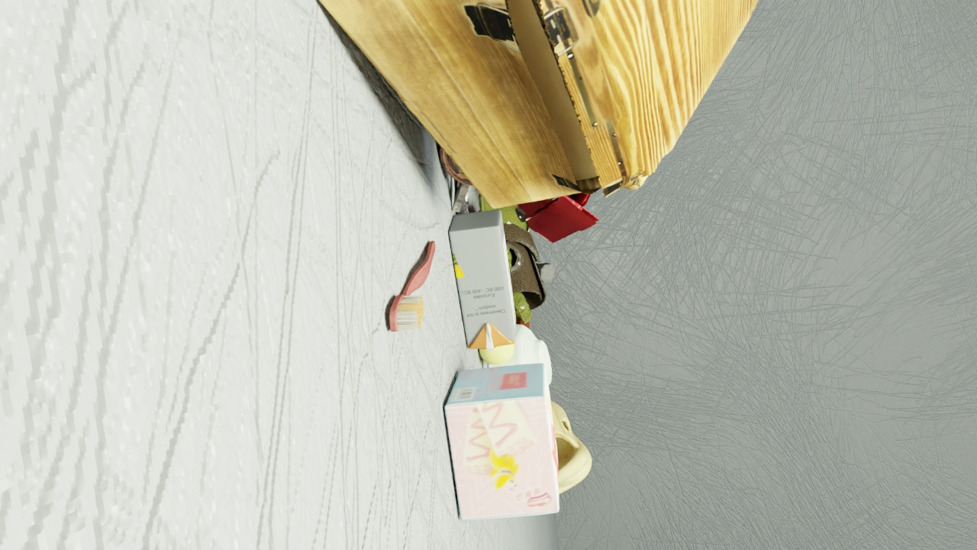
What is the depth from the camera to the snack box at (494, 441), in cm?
56.6
